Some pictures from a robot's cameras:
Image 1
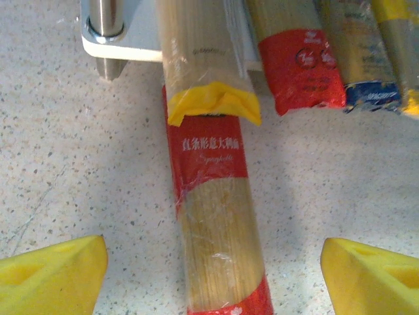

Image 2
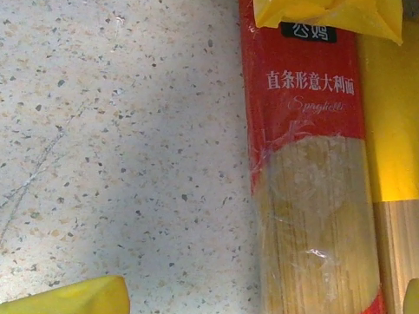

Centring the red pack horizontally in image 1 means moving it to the left.
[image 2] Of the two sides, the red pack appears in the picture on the right.
